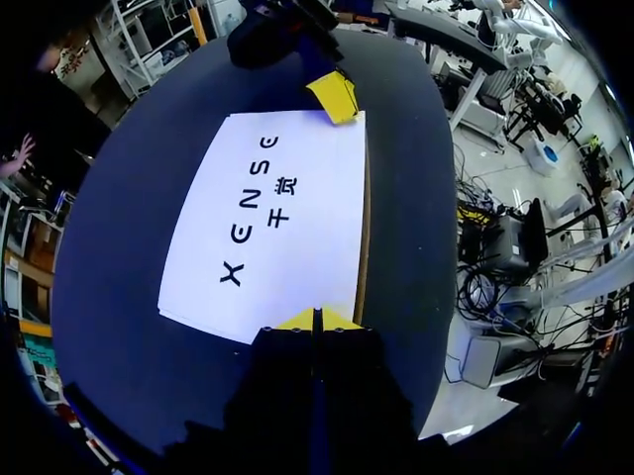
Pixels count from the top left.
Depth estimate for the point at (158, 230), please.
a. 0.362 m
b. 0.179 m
b.
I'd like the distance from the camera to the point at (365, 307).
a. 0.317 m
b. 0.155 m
b.
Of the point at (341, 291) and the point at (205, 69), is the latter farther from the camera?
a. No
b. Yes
b.
